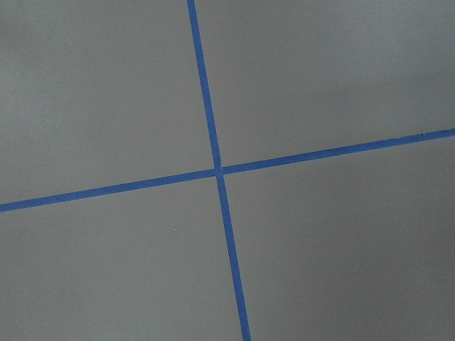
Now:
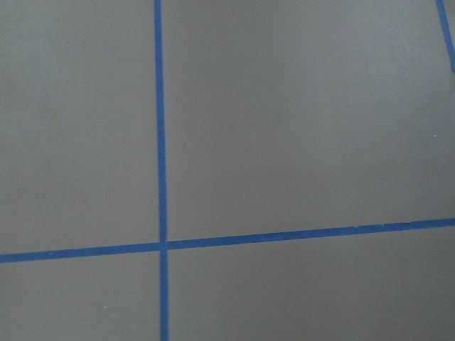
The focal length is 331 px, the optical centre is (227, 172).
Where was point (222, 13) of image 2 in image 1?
out of view
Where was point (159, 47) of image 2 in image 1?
out of view
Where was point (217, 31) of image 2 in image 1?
out of view
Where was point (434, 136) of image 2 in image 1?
out of view
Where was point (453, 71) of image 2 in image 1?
out of view
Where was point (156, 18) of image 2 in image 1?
out of view
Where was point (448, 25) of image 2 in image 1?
out of view
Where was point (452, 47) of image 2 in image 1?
out of view
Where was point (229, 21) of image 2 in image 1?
out of view
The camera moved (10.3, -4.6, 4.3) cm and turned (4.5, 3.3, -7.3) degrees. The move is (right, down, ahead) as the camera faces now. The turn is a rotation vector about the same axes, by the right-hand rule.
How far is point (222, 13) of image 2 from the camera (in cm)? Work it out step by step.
In image 1: out of view, so can't triangulate
Depth ~ 43.0 cm
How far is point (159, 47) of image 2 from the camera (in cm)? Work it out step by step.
In image 1: out of view, so can't triangulate
Depth ~ 41.7 cm
